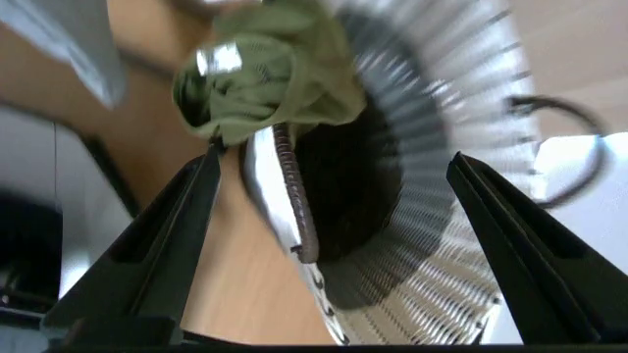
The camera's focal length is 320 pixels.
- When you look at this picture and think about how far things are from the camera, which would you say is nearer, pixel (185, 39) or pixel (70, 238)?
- pixel (70, 238)
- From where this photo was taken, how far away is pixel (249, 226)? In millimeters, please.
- 712 mm
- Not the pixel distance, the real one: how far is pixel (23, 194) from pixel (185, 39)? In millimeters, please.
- 417 mm
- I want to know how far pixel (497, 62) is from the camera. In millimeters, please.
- 396 mm
